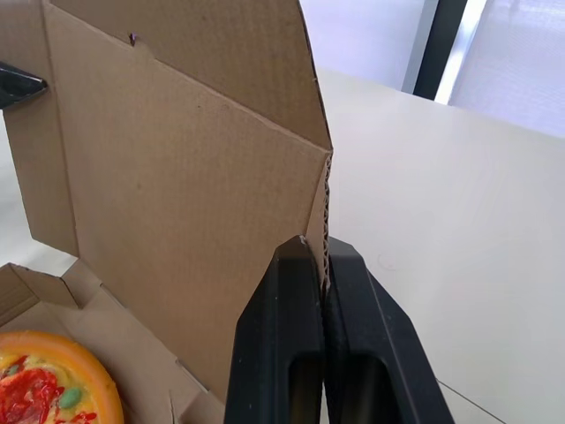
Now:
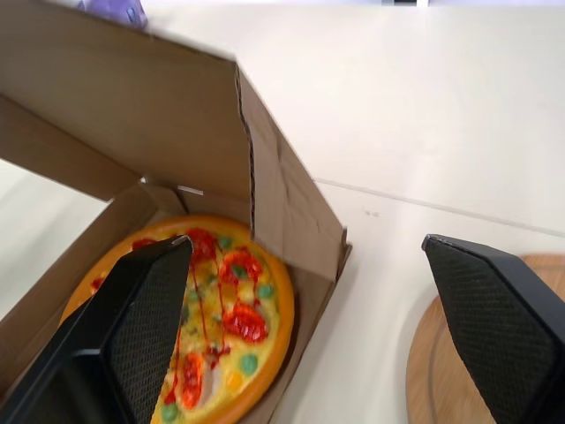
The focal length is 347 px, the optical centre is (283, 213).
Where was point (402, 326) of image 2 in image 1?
out of view
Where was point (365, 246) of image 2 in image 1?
out of view
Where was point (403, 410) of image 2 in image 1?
out of view
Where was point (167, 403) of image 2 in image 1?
out of view
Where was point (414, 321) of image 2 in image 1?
out of view
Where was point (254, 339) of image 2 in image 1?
out of view
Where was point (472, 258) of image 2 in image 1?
on the gripper
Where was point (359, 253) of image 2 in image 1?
out of view
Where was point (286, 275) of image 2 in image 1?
out of view
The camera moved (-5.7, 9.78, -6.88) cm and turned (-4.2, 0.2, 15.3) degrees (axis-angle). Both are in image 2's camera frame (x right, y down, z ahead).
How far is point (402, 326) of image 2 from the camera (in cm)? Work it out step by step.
Match in image 1: out of view, so can't triangulate
Depth ≈ 22.9 cm
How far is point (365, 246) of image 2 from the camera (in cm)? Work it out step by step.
Match in image 1: out of view, so can't triangulate
Depth ≈ 27.1 cm
